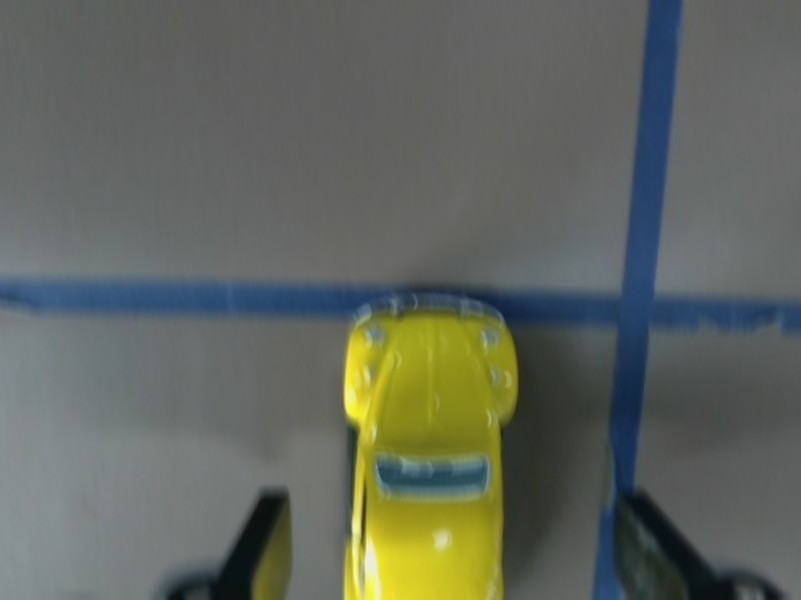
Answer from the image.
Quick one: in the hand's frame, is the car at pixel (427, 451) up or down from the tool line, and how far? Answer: up by 2 cm
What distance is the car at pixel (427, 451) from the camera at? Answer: roughly 15 cm
